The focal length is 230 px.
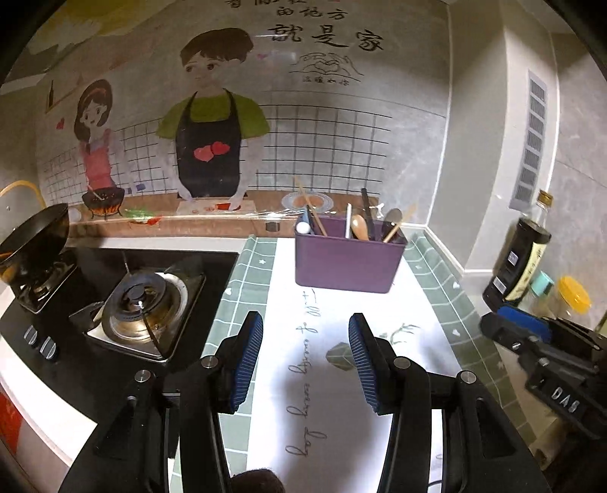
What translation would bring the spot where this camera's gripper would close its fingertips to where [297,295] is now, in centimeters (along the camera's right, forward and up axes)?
(-1.2, 27.1, -3.3)

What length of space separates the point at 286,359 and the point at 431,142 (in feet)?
1.756

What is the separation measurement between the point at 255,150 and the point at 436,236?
0.468m

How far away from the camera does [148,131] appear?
0.408m

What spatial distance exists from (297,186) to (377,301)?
300mm

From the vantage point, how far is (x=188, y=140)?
0.434m

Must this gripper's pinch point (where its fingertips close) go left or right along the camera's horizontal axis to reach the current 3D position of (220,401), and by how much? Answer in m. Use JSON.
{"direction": "left", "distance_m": 0.028}

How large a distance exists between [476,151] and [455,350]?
1.212ft

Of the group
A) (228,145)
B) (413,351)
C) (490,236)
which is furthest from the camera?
(228,145)

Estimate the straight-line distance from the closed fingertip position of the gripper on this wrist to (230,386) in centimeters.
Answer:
6.8

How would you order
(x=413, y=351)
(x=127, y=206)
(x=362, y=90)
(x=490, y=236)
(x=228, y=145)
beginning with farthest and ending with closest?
(x=127, y=206) → (x=228, y=145) → (x=362, y=90) → (x=490, y=236) → (x=413, y=351)

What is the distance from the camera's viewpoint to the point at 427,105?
15.28 inches

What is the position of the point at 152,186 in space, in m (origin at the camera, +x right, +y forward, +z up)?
(-0.390, 0.488, 0.181)

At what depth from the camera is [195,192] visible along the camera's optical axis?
1.661 feet

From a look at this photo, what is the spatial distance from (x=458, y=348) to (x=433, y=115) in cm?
48.5

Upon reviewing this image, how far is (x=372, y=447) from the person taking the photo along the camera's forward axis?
0.617ft

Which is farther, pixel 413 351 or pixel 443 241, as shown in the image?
pixel 443 241

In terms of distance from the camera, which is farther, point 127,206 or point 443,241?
point 127,206

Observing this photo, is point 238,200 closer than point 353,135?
No

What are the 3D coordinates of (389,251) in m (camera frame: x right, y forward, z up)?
(0.138, 0.362, 0.008)

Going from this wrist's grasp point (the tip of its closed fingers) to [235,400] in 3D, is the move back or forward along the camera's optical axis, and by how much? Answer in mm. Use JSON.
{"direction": "back", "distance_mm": 65}

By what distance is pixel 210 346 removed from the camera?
29.3cm

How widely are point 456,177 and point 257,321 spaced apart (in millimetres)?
509

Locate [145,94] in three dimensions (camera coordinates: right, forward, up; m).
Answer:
(-0.376, 0.354, 0.384)

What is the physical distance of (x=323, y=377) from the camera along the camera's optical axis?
27.2cm

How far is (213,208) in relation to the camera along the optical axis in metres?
0.530

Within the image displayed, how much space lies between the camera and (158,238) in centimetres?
54.1
